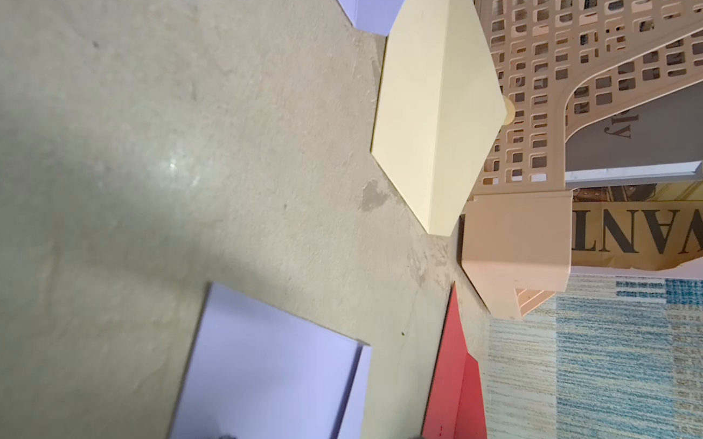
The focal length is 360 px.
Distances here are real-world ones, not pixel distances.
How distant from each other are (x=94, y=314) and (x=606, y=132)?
0.511 m

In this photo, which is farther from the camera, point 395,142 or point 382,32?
point 395,142

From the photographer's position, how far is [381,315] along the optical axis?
185 millimetres

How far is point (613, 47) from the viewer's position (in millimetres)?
373

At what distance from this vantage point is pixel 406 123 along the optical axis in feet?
0.707

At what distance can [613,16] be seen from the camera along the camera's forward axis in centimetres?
38.2

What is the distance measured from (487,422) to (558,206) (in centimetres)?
45.8

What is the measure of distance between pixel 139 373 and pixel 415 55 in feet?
0.708

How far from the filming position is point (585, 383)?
596mm

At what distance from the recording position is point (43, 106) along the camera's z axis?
0.059m

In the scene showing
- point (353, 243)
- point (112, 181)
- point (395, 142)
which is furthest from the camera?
point (395, 142)

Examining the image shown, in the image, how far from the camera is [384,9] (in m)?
0.176

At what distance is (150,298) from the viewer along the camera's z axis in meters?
0.072

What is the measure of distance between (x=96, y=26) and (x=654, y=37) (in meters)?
0.447

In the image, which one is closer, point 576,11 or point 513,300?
point 576,11

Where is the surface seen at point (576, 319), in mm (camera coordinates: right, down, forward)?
(377, 161, 631)

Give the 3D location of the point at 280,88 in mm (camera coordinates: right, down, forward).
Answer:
(-23, -38, 116)

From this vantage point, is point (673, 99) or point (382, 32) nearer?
point (382, 32)

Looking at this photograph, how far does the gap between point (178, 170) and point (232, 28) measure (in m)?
0.041

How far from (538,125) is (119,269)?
39.5cm

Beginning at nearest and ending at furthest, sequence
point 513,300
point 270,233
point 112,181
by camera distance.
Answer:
point 112,181 < point 270,233 < point 513,300

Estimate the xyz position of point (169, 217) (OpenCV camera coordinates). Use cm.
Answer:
(-4.1, 0.0, 7.8)

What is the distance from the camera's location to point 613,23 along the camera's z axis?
38.2 cm
